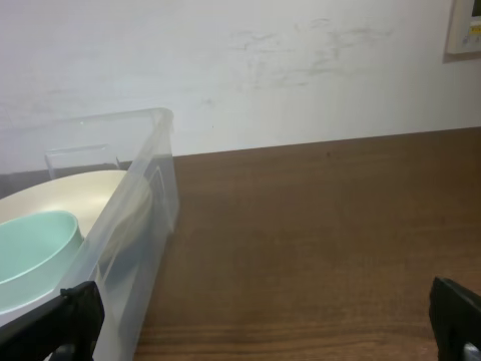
The teal cup is located 21.8 cm from the end effector's fingertips.
